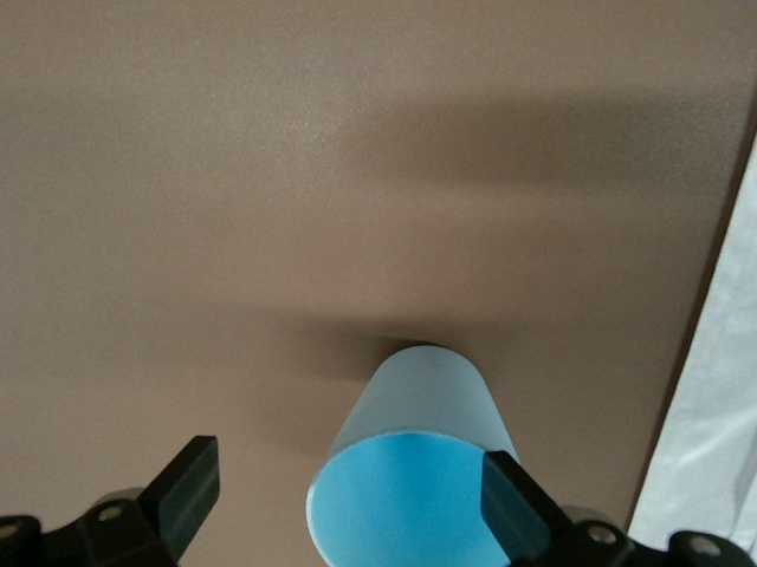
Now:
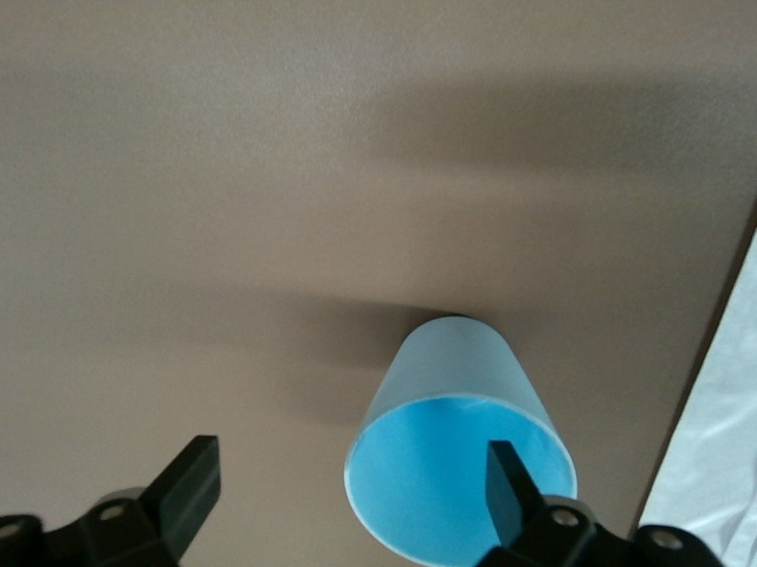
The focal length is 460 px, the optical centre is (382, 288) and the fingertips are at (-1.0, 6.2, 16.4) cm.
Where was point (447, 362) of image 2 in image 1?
[412, 394]
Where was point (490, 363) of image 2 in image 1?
[455, 394]
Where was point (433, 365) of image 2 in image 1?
[398, 397]
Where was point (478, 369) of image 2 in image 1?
[442, 401]
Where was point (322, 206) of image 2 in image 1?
[306, 226]
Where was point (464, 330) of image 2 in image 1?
[436, 360]
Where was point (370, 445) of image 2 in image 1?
[335, 477]
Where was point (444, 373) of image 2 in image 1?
[412, 408]
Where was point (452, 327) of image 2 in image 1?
[424, 358]
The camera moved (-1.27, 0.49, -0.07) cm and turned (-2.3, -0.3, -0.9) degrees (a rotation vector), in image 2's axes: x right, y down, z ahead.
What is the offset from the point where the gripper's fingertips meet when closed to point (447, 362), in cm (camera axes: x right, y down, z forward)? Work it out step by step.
Same point in image 1: (412, 394)
Lens distortion: small
With the camera's turn undone = (412, 394) rotated by (2.3, 0.3, 0.9) degrees = (413, 375)
Disparity in x = 413 - 447 = -34 px
Pixels from centre = 413 - 382 = 31 px
Depth = (focal length × move right - pixels from centre × move ahead) / disparity = (460 × (-1.27) - 31 × (-0.07)) / (-34) = (-584.2 - (-2.17)) / (-34) = -582.03 / (-34) = 17.1 cm
Right of the camera = (x - centre x) × depth / focal length = (447 - 382) × 17.1 / 460 = 2.4 cm
Down from the camera = (y - centre y) × depth / focal length = (362 - 288) × 17.1 / 460 = 2.8 cm
From the fingertips = (right, down, depth) - fingertips = (2.4, 2.8, 17.1) - (-1.0, 6.2, 16.4) = (3.4, -3.4, 0.7) cm
Between the fingers? no
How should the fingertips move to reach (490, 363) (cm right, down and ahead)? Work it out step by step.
Same point in image 1: (455, 394)
Lens distortion: small
With the camera's turn undone = (455, 394) rotated by (2.3, 0.3, 0.9) degrees = (455, 376)
Disparity in x = 455 - 490 = -35 px
Pixels from centre = 455 - 382 = 73 px
Depth = (focal length × move right - pixels from centre × move ahead) / disparity = (460 × (-1.27) - 73 × (-0.07)) / (-35) = (-584.2 - (-5.11)) / (-35) = -579.09 / (-35) = 16.5 cm
Right of the camera = (x - centre x) × depth / focal length = (490 - 382) × 16.5 / 460 = 3.9 cm
Down from the camera = (y - centre y) × depth / focal length = (363 - 288) × 16.5 / 460 = 2.7 cm
From the fingertips = (right, down, depth) - fingertips = (3.9, 2.7, 16.5) - (-1.0, 6.2, 16.4) = (4.9, -3.5, 0.1) cm
Between the fingers? no
